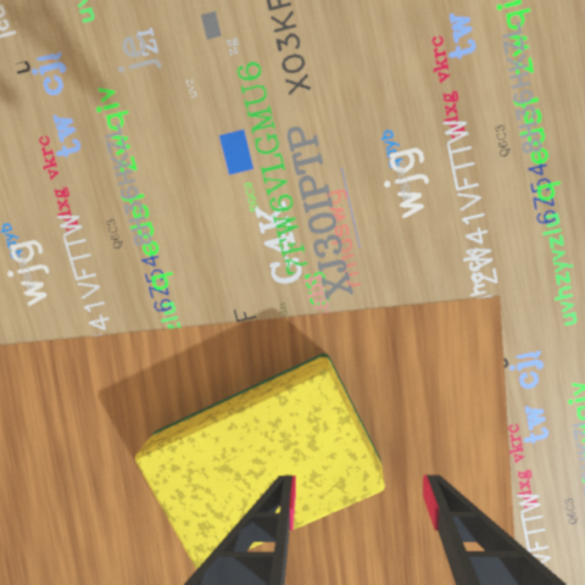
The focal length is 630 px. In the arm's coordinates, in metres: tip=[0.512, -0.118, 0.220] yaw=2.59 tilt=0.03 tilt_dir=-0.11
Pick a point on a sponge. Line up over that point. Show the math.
Sponge: pixel (258, 446)
Where the gripper would land: (351, 350)
Error right in the image ≈ -0.043 m
Error up in the image ≈ -0.037 m
Image right, in the arm's axes = (cos(yaw), sin(yaw)) = (cos(2.59), sin(2.59)) = (-0.852, 0.524)
Image up, in the arm's axes = (-sin(yaw), cos(yaw)) = (-0.524, -0.852)
Move = error right × image right + error up × image up = -0.043 × (-0.852, 0.524) + (-0.037) × (-0.524, -0.852) = (0.056, 0.009) m
New position = tip + move = (0.512, -0.118) + (0.056, 0.009) = (0.568, -0.109) m
Distance to move = √(0.056² + 0.009²) = 0.057 m
Lined up already (within 0.02 m)? 0.057 ≥ 0.02, so no
